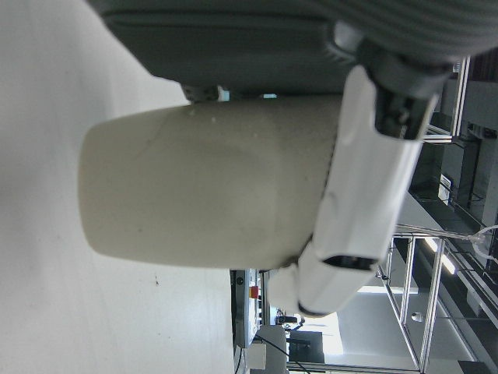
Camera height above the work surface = 5 inches
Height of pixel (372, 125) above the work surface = 6 inches
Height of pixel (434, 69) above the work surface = 7 inches
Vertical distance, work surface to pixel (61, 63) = 0 inches
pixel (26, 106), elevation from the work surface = 0 inches
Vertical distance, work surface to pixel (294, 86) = 5 inches
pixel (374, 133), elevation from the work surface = 6 inches
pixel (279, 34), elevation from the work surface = 5 inches
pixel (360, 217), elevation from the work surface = 6 inches
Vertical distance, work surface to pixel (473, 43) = 7 inches
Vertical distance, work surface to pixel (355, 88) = 6 inches
